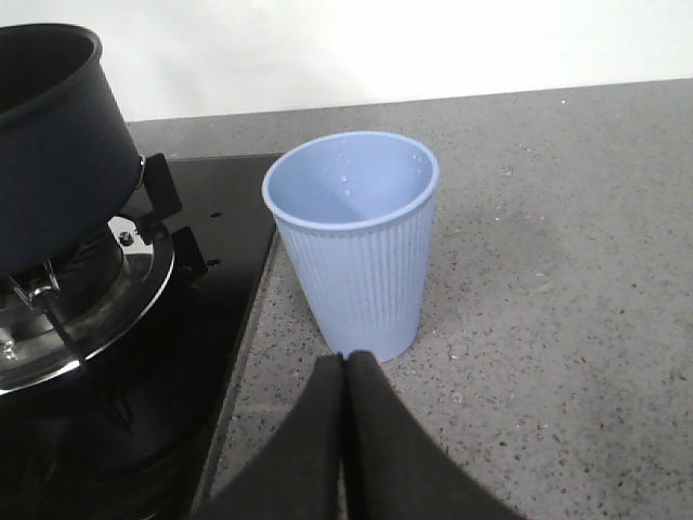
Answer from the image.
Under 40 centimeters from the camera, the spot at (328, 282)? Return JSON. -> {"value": true}
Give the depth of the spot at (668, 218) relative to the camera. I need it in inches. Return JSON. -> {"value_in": 14.3}
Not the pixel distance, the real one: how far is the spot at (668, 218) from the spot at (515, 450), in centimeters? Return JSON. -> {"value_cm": 21.3}
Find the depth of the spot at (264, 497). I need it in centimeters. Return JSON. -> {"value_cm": 6.5}
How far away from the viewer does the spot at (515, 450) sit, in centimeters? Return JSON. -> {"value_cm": 24.7}
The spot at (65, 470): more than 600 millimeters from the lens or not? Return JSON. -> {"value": false}
